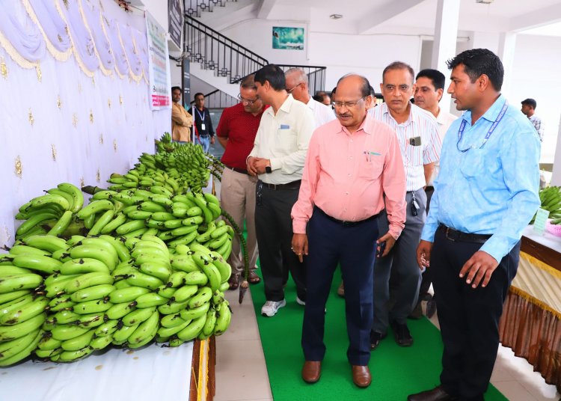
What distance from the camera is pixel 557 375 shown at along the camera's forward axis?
2.24 meters

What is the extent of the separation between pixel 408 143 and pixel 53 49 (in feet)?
6.62

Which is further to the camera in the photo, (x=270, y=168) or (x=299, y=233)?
(x=270, y=168)

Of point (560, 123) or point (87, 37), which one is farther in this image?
point (560, 123)

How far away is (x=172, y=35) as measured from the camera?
6410 millimetres

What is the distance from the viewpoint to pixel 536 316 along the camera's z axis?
234 centimetres

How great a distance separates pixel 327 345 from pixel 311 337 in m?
0.47

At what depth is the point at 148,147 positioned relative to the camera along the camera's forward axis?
4.32m

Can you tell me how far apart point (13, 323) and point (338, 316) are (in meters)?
2.44

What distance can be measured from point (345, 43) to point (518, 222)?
13651mm

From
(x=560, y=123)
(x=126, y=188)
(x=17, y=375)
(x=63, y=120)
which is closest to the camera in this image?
(x=17, y=375)

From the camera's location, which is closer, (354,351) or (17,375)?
(17,375)

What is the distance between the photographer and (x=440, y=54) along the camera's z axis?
674 centimetres

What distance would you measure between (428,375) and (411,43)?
14.0 meters

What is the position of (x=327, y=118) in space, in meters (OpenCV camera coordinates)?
(0.47, -0.82, 4.11)

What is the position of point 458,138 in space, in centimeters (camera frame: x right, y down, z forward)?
(81, -28, 188)

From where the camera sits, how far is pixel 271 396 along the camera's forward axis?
2.24 m

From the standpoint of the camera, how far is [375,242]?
221cm

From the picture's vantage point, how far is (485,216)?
5.69ft

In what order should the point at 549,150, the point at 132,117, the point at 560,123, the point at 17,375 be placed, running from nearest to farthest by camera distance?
the point at 17,375
the point at 132,117
the point at 560,123
the point at 549,150

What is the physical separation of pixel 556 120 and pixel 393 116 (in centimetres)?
1534

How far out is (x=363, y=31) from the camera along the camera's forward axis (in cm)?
1373

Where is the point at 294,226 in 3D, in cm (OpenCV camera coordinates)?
(8, 14, 228)
